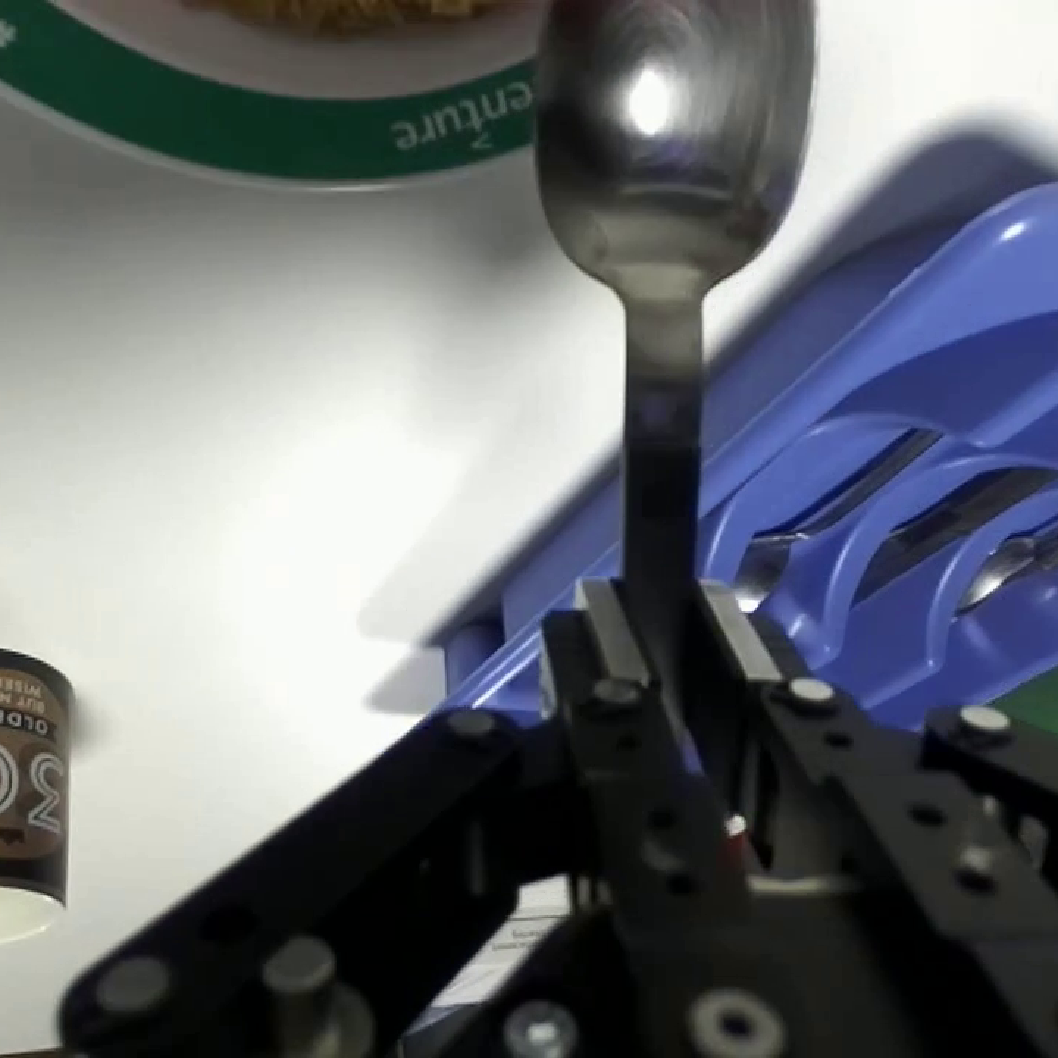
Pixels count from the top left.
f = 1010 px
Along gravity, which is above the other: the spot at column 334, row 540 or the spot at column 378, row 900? The spot at column 378, row 900.
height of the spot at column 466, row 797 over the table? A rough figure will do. 163 millimeters.
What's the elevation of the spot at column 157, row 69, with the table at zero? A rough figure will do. 50 millimeters.
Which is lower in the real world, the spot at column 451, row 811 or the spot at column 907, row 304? The spot at column 907, row 304.
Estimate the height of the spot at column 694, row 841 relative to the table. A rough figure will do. 175 millimeters.
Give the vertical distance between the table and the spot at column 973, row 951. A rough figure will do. 190 millimeters.
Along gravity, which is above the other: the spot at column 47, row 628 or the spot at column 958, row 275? The spot at column 958, row 275.
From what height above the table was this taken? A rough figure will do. 198 millimeters.
